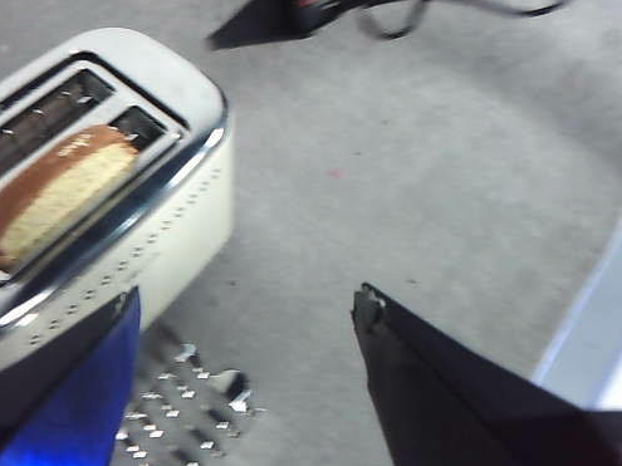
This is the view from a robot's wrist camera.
> how far ahead along the gripper direction is the toaster near (x=155, y=231)
9.3 inches.
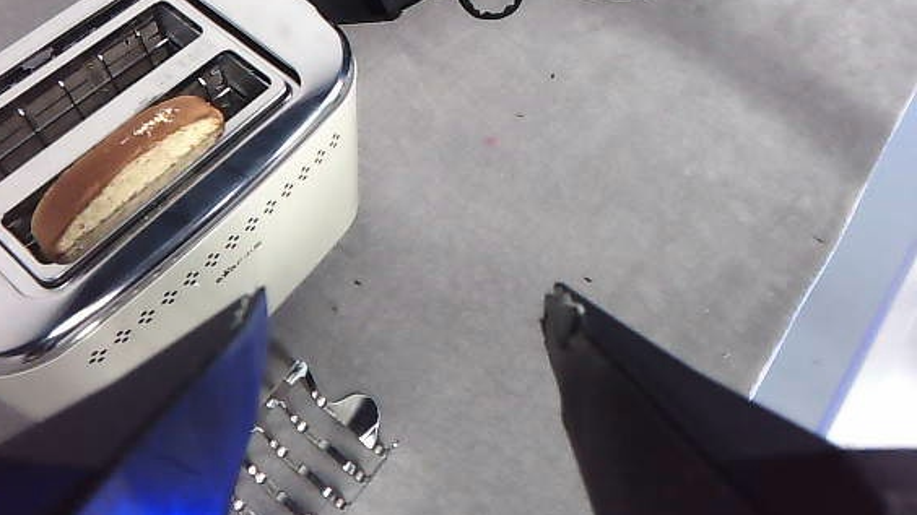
> how far ahead along the gripper direction is the toaster near (x=41, y=332)
6.3 inches.
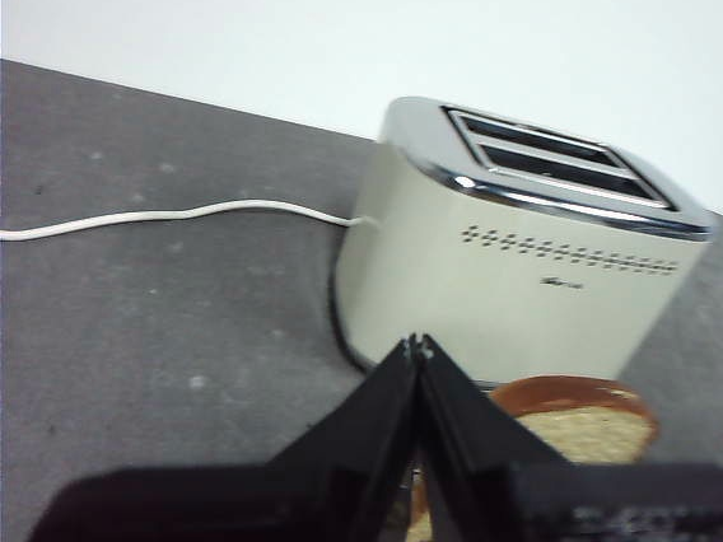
> how far ahead along the gripper direction is the toaster near (x=532, y=246)
9.1 inches.
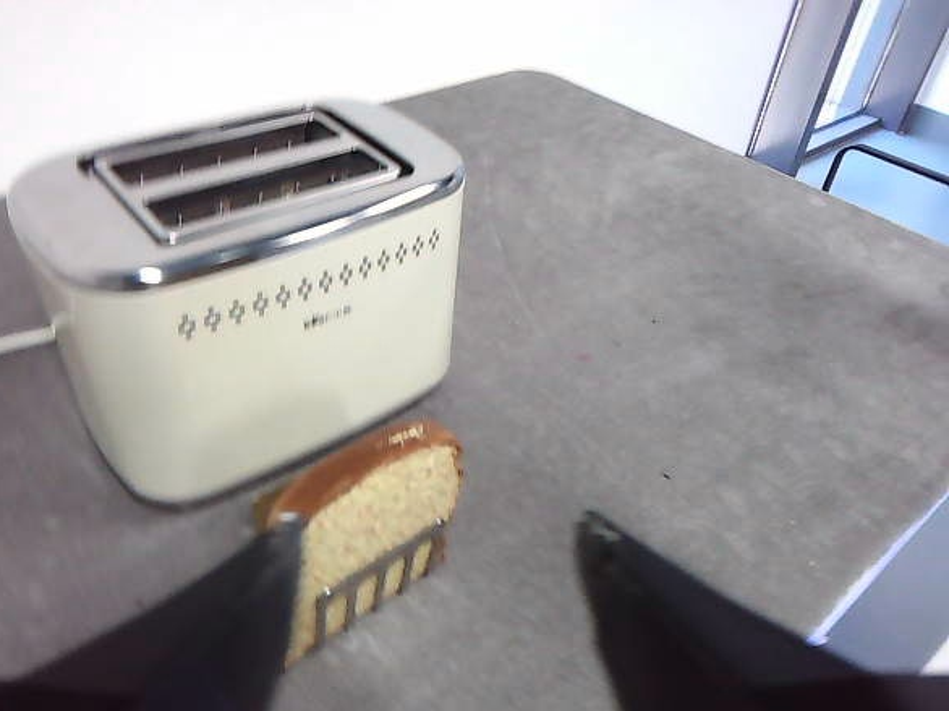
> how far ahead along the gripper direction is the toaster near (x=245, y=276)
10.1 inches.
